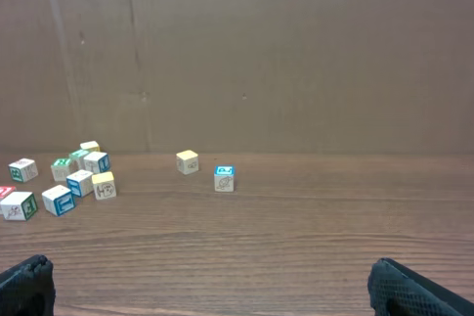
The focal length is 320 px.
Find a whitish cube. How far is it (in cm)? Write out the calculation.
Location: (19, 205)
Edges: (19, 192), (19, 220)
Apparent size = 220 - 192 = 28 px
Physical size ≈ 4.0 cm
Depth = focal length × physical size / apparent size = 320 × 4.0 / 28 = 45.7 cm
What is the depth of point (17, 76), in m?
0.616
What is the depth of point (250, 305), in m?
0.302
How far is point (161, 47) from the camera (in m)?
0.565
